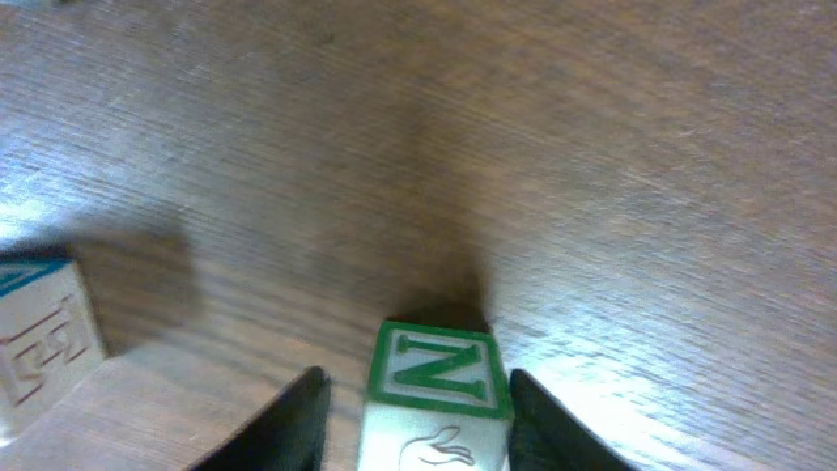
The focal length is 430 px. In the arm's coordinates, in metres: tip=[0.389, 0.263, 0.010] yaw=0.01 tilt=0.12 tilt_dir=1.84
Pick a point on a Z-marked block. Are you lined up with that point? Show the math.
Z-marked block: at (437, 411)
Spot straight below the gripper: (413, 390)
Offset right in the image: about 0.005 m
Offset up in the image: about 0.007 m, after correcting for the viewing angle (in raw pixels, the point is below the landing spot)
Image right, in the arm's axes = (cos(yaw), sin(yaw)) = (cos(0.01), sin(0.01)) = (1.000, 0.010)
Image up, in the arm's axes = (-sin(yaw), cos(yaw)) = (-0.010, 1.000)
Move = offset right * image right + offset up * image up = 0.005 * (1.000, 0.010) + 0.007 * (-0.010, 1.000) = (0.005, 0.007) m
New position = tip + move = (0.389, 0.263) + (0.005, 0.007) = (0.394, 0.270) m
Distance to move = sqrt(0.005^2 + 0.007^2) = 0.009 m
Lined up (within 0.02 m)? 0.009 < 0.02, so yes
